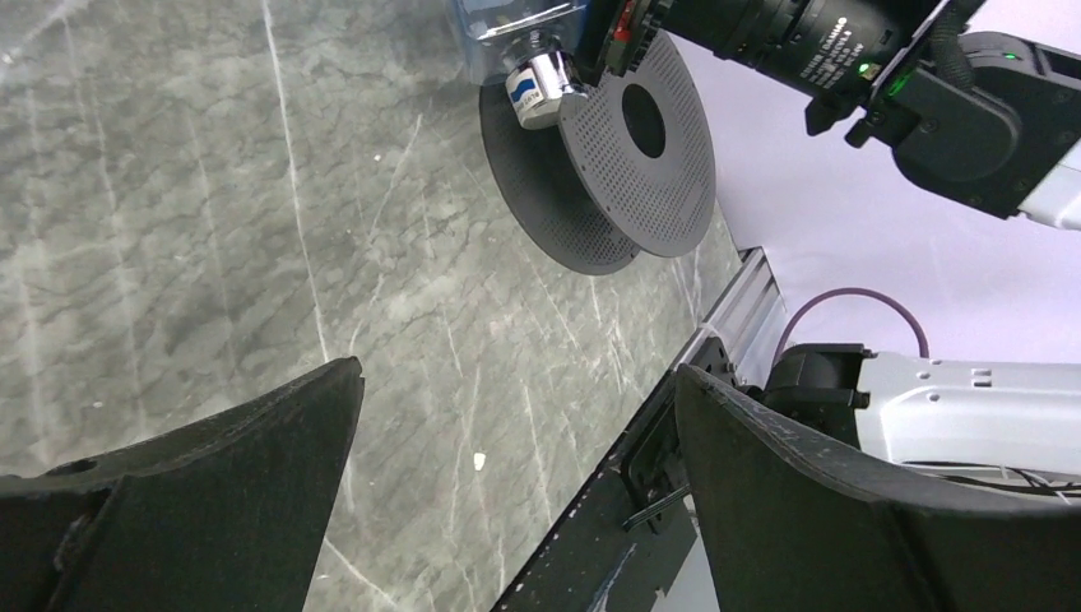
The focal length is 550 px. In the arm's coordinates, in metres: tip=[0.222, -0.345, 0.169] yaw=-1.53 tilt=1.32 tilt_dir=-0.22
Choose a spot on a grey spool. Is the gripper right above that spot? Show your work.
Grey spool: at (646, 177)
Going straight down, the gripper lands at: (287, 417)
Error right in the image ≈ 0.185 m
Error up in the image ≈ 0.177 m
Image right, in the arm's axes = (cos(yaw), sin(yaw)) = (cos(-1.53), sin(-1.53)) = (0.041, -0.999)
Image up, in the arm's axes = (-sin(yaw), cos(yaw)) = (0.999, 0.041)
Move = error right × image right + error up × image up = 0.185 × (0.041, -0.999) + 0.177 × (0.999, 0.041) = (0.184, -0.178) m
New position = tip + move = (0.222, -0.345) + (0.184, -0.178) = (0.406, -0.523) m
Length of the move = √(0.184² + (-0.178)²) = 0.256 m
Lined up (within 0.02 m)? 0.256 ≥ 0.02, so no
